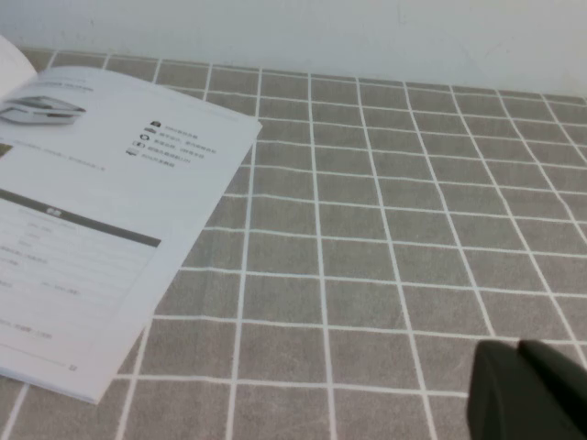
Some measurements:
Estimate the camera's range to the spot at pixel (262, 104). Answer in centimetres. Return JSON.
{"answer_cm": 51.0}
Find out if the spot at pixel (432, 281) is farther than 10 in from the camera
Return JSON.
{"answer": true}
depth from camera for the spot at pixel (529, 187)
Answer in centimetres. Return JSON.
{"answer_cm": 46.3}
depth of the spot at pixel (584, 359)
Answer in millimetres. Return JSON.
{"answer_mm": 330}
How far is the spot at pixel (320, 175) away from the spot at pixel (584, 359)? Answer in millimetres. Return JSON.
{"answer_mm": 218}
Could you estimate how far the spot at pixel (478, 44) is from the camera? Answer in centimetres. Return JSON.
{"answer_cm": 56.2}
